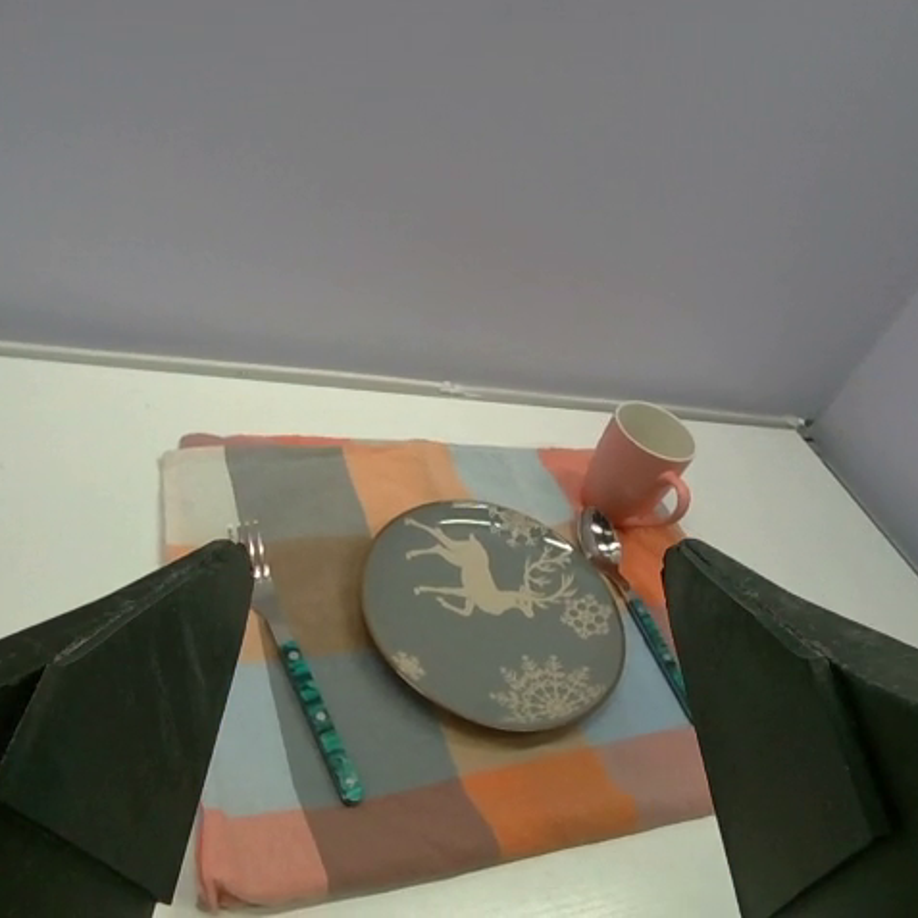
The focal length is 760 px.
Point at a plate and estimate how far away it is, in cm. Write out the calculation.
Position in the image: (495, 620)
Edges: (370, 554), (618, 678)
Size in pixels = √((618 - 370)² + (678 - 554)²) = 277 px
Physical size ≈ 20.9 cm
Distance = focal length · physical size / size in pixels = 760 · 20.9 / 277 = 57.3 cm
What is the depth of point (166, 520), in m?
0.545
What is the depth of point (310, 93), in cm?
57.5
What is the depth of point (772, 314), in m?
0.889
